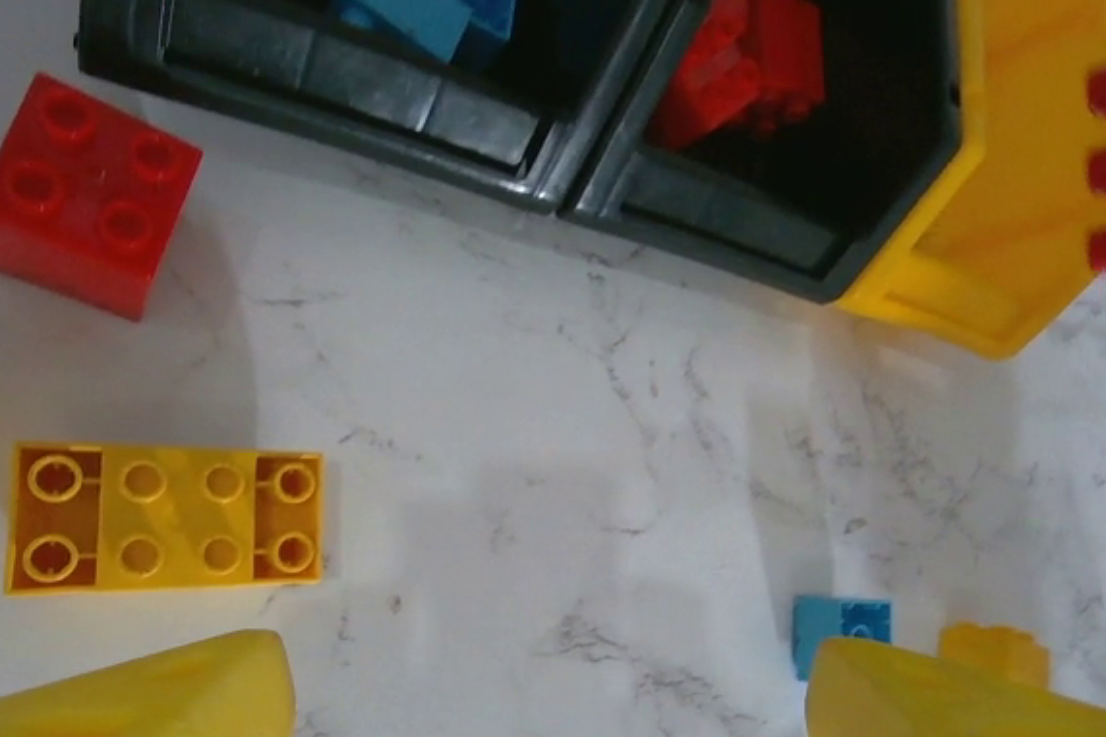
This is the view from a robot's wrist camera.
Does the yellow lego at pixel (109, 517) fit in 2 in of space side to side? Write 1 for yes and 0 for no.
1
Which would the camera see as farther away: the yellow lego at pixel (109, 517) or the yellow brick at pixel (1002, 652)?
From the camera's viewpoint, the farther of the yellow lego at pixel (109, 517) and the yellow brick at pixel (1002, 652) is the yellow brick.
